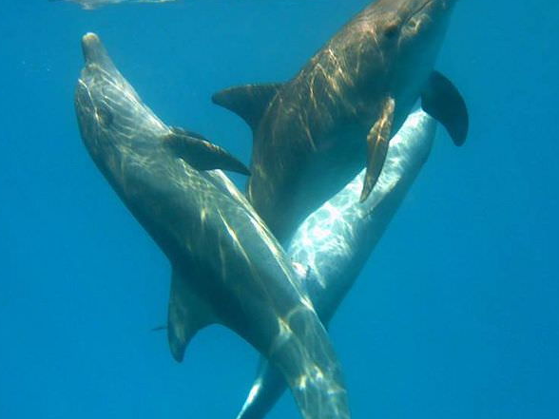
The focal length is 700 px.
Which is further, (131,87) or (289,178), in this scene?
(131,87)

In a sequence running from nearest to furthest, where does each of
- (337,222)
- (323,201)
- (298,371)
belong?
(298,371), (323,201), (337,222)

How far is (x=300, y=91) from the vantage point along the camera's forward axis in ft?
25.2

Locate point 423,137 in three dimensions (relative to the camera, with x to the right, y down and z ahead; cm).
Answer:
(238, -119, 1151)

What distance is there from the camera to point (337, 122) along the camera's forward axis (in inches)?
291

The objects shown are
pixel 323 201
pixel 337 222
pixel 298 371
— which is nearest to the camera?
pixel 298 371

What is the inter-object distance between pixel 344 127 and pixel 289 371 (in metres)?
2.59

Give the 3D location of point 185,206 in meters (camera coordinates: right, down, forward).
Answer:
(-0.97, -0.03, 7.25)

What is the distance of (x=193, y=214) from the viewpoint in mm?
7224

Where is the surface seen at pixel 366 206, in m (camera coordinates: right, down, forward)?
(1.32, -0.04, 10.61)

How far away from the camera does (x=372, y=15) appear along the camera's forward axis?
7.45 metres

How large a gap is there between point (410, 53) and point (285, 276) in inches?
103

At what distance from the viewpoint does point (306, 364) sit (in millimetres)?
6903

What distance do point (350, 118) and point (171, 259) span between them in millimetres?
2416

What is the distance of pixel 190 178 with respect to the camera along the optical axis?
751 centimetres

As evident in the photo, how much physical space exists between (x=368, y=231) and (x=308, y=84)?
3570mm

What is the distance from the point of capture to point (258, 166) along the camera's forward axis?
8042 millimetres

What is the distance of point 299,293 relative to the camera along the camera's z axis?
287 inches

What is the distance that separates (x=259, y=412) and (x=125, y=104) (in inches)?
178

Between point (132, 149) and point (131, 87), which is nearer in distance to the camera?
point (132, 149)

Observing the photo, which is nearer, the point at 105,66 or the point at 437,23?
the point at 437,23

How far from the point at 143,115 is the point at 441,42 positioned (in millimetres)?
3577

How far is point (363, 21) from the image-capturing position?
751 cm
